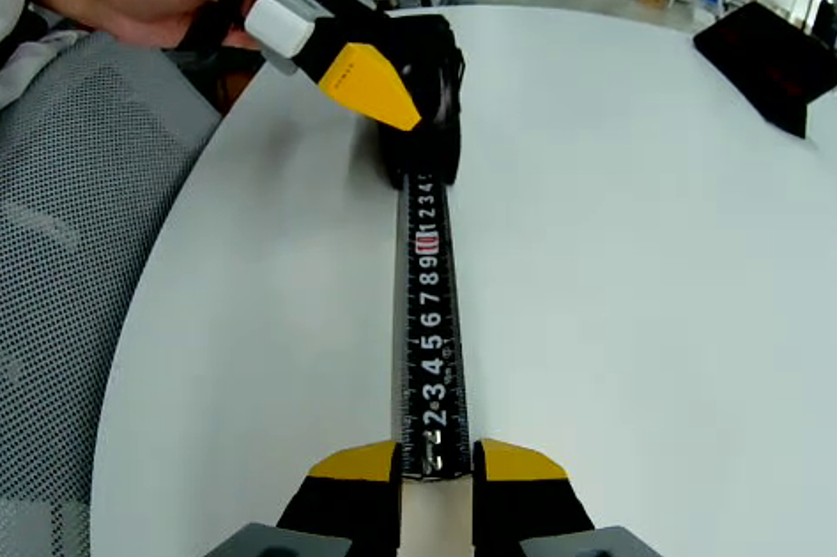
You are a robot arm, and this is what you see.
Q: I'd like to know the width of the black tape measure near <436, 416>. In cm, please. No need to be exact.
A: 2 centimetres
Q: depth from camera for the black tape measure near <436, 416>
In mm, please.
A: 121 millimetres
